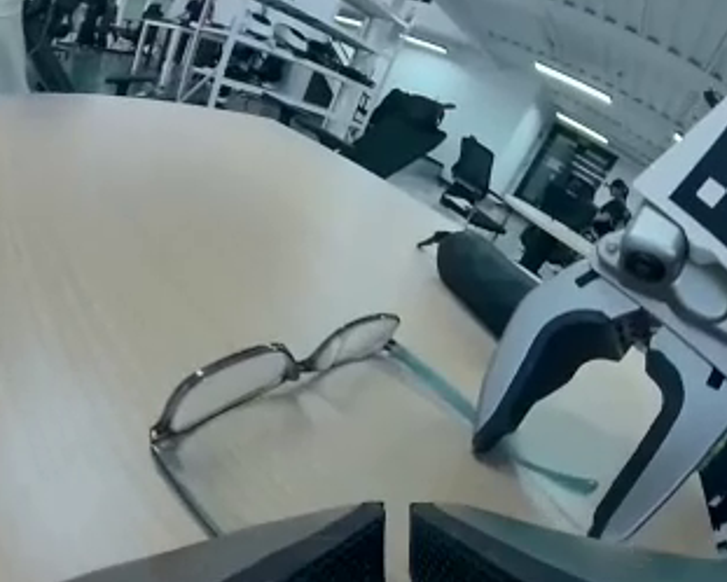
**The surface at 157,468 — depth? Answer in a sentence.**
I'd say 11.1 centimetres.

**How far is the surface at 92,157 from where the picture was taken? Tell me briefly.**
Roughly 31.1 centimetres.

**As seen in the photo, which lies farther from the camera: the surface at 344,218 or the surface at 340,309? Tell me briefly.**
The surface at 344,218, by depth.

